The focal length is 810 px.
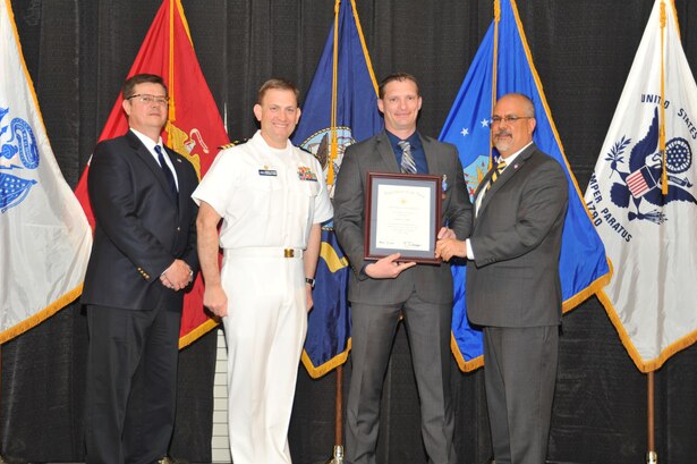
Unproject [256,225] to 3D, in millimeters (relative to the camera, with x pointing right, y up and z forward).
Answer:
(-405, 30, 3549)

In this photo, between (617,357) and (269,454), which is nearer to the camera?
(269,454)

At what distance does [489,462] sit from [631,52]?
8.12ft

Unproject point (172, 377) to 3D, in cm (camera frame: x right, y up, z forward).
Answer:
(-85, -70, 387)

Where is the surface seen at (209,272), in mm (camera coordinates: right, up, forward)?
(-615, -180, 3541)

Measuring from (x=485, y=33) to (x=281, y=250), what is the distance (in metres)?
1.95

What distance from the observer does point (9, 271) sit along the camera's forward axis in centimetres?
415

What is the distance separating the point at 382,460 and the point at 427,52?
2.37m

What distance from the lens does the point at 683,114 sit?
173 inches

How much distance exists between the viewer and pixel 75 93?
179 inches

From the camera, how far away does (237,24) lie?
4.64 meters

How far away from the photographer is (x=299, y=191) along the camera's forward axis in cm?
366

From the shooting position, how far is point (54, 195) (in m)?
4.19

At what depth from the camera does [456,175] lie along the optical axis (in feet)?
12.8

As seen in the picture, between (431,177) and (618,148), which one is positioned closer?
(431,177)

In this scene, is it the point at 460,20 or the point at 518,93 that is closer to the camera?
the point at 518,93

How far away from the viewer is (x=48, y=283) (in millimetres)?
4160

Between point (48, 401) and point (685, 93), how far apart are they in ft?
12.8

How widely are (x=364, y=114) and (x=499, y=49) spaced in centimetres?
82

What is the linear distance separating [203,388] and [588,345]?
2249mm

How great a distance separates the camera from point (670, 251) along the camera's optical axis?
4.38 metres
